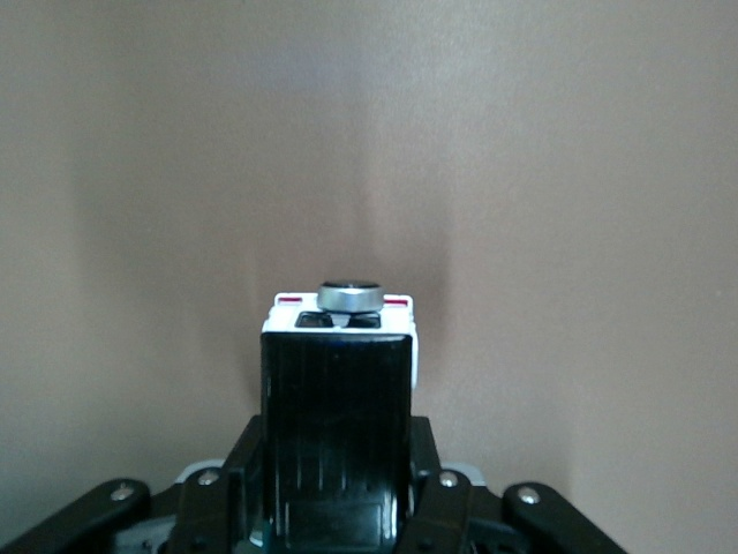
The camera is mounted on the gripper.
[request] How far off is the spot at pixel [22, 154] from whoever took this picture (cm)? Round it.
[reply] 17cm.
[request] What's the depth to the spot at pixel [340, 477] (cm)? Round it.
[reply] 12cm.
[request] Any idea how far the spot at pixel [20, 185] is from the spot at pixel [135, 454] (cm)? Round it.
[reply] 11cm.
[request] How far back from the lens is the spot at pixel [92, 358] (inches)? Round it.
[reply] 7in.
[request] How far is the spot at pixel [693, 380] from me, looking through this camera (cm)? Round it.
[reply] 18cm.
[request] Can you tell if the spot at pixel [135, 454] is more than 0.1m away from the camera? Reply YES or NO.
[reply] YES.
